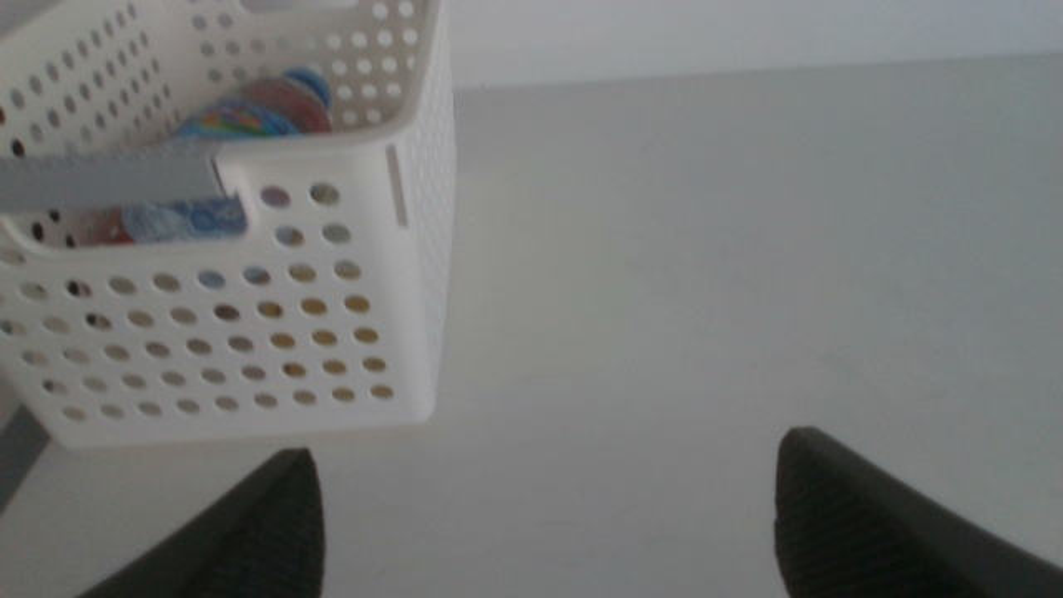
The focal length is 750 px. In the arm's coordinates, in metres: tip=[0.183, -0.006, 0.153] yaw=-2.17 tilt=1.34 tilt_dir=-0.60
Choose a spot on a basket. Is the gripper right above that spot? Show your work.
Basket: pixel (316, 316)
Where the gripper would land: below the picture
Offset right in the picture ≈ -0.084 m
Offset up in the picture ≈ 0.140 m
Picture right, in the arm's axes = (cos(yaw), sin(yaw)) = (cos(-2.17), sin(-2.17)) = (-0.564, -0.826)
Picture up, in the arm's axes = (-sin(yaw), cos(yaw)) = (0.826, -0.564)
Move = offset right · picture right + offset up · picture up = -0.084 · (-0.564, -0.826) + 0.140 · (0.826, -0.564) = (0.163, -0.010) m
New position = tip + move = (0.183, -0.006) + (0.163, -0.010) = (0.346, -0.016) m
Distance to move = √(0.163² + (-0.010)²) = 0.163 m
Lined up (within 0.02 m)? 0.163 ≥ 0.02, so no
